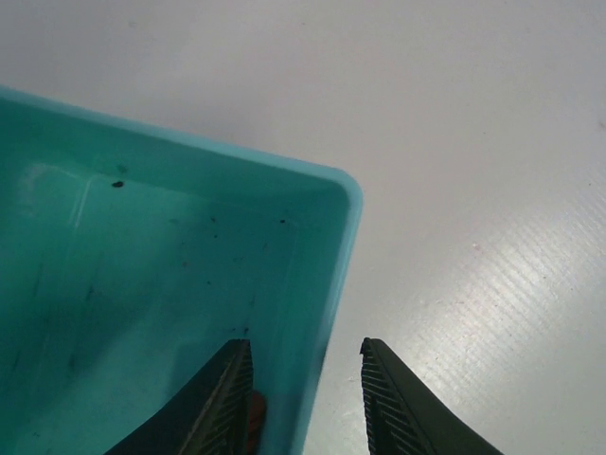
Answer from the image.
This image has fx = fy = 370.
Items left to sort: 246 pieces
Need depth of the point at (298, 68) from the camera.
about 6.3 inches
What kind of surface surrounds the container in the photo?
It is a plain, pale grey or whitish surface with a slight sheen.
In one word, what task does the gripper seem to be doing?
Picking
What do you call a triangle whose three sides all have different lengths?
A scalene triangle
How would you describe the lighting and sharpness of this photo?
Dim and slightly soft
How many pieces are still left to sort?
246 pieces
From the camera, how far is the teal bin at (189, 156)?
about 4.0 inches
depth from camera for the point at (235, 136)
about 6.2 inches
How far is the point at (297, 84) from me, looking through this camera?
about 6.3 inches
